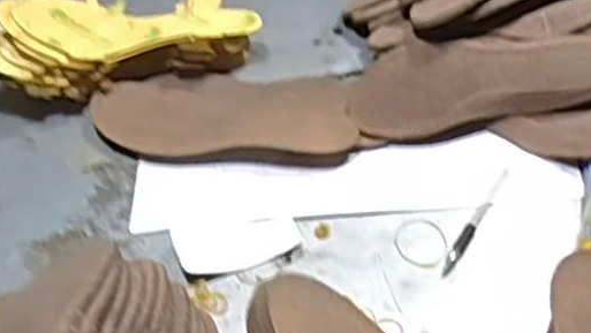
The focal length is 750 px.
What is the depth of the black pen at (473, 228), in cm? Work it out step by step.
Edges: (505, 168), (443, 277)
Physical size across the line of sight ~ 10.5 cm
Apparent size = sqrt((505 - 443)**2 + (277 - 168)**2) = 125 px
Depth = focal length * physical size / apparent size = 750 * 10.5 / 125 = 63.0 cm
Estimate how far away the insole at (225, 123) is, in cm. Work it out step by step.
Edges: (91, 121), (349, 114)
Physical size across the line of sight ~ 24.2 cm
Apparent size = sqrt((349 - 91)**2 + (121 - 114)**2) = 258 px
Depth = focal length * physical size / apparent size = 750 * 24.2 / 258 = 70.3 cm
